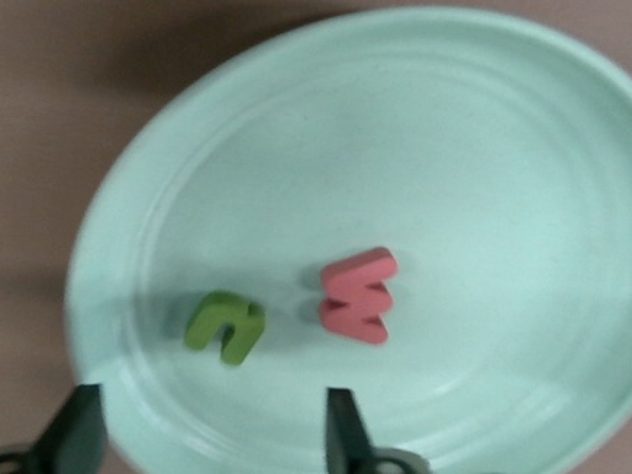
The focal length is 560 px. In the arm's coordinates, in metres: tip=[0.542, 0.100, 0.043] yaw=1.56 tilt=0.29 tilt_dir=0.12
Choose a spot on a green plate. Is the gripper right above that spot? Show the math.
Green plate: pixel (541, 121)
Going straight down, the gripper lands at: (218, 342)
Gap right in the image ≈ 0.101 m
Gap up in the image ≈ 0.076 m
Image right, in the arm's axes = (cos(yaw), sin(yaw)) = (cos(1.56), sin(1.56)) = (0.011, 1.000)
Image up, in the arm's axes = (-sin(yaw), cos(yaw)) = (-1.000, 0.011)
Move = gap right × image right + gap up × image up = 0.101 × (0.011, 1.000) + 0.076 × (-1.000, 0.011) = (-0.075, 0.102) m
Goal = tip + move = (0.542, 0.100) + (-0.075, 0.102) = (0.467, 0.202) m
Distance to move = √((-0.075)² + 0.102²) = 0.127 m
Lined up (within 0.02 m)? 0.127 ≥ 0.02, so no
